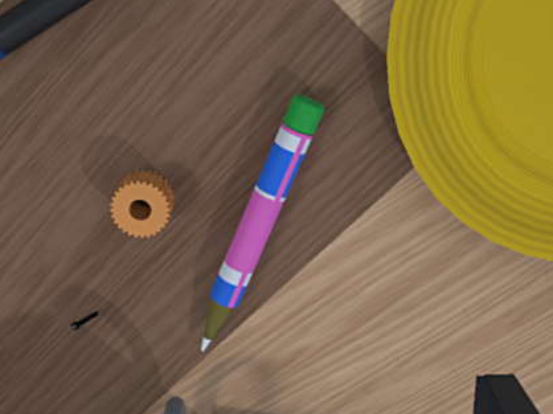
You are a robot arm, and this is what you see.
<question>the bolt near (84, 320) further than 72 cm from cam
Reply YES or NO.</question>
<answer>NO</answer>
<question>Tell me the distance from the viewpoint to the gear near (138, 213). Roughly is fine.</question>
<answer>Estimated at 0.42 m.</answer>
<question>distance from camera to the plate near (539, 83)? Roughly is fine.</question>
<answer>I'd say 0.41 m.</answer>
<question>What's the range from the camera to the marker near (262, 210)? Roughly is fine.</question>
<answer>About 0.41 m from the camera.</answer>
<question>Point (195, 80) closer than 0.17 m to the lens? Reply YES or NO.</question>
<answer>NO</answer>
